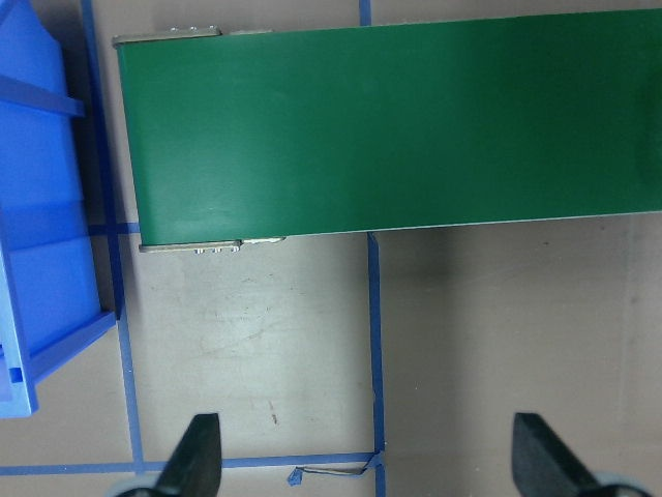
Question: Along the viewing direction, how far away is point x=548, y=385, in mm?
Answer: Maybe 468 millimetres.

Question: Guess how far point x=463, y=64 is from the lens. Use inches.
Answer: Roughly 14.0 inches from the viewpoint.

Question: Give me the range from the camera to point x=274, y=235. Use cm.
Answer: It's about 37.3 centimetres away.

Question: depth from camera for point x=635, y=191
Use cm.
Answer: It's roughly 36.9 centimetres from the lens.

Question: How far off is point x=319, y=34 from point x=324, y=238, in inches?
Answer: Straight line: 6.9 inches.

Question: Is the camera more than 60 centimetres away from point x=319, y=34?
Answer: No.

